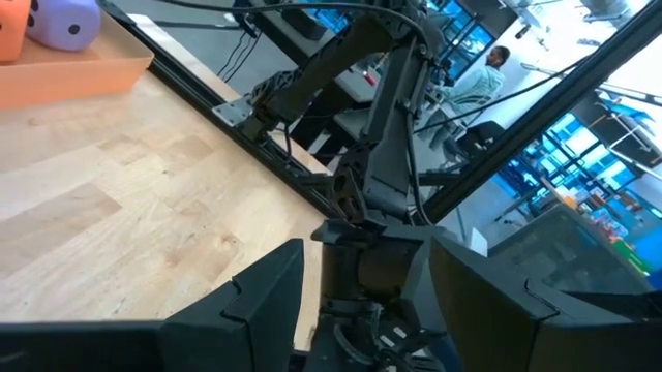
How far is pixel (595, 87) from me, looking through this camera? 19.3 in
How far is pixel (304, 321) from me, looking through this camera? 17.9 in
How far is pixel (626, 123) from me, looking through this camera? 158.1 in
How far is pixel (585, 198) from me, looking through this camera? 167.1 in
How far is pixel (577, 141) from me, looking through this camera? 170.5 in
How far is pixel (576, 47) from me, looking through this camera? 156.0 in
